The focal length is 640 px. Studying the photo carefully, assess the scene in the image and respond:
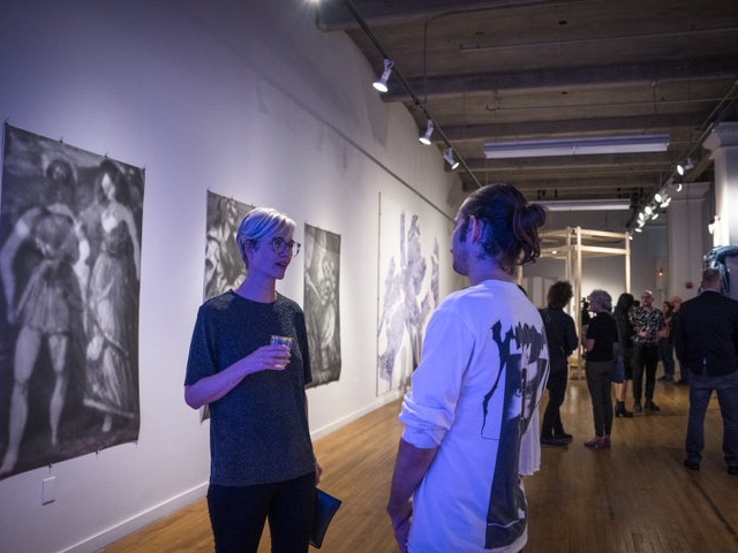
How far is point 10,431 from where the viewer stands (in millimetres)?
3119

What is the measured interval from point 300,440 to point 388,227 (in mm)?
7809

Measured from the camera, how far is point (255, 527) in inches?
72.9

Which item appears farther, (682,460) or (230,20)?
(682,460)

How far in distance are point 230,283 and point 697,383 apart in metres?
4.15

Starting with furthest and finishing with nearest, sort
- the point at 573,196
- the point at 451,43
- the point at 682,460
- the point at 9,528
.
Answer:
the point at 573,196
the point at 451,43
the point at 682,460
the point at 9,528

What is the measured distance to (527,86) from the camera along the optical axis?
9145mm

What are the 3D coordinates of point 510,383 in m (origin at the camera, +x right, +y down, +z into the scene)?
(0.29, 0.22, 1.32)

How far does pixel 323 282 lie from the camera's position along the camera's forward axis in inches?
276

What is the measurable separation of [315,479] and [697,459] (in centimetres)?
501

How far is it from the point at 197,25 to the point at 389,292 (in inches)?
221

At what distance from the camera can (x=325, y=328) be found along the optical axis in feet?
23.1

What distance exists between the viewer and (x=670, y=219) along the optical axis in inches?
626

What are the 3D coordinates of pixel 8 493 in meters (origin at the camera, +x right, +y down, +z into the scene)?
(-1.72, 1.04, 3.12)

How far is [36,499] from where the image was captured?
3280mm

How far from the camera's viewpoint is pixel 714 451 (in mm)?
6559

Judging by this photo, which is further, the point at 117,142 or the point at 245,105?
the point at 245,105

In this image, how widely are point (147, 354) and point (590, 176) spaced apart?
47.4ft

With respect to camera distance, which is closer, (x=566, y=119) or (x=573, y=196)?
(x=566, y=119)

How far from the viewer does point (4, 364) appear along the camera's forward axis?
308 cm

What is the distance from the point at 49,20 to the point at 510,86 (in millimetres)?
6964

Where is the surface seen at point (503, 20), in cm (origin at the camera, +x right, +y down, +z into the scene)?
(159, -303, 756)

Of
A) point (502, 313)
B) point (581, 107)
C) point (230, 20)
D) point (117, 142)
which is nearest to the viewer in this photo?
point (502, 313)
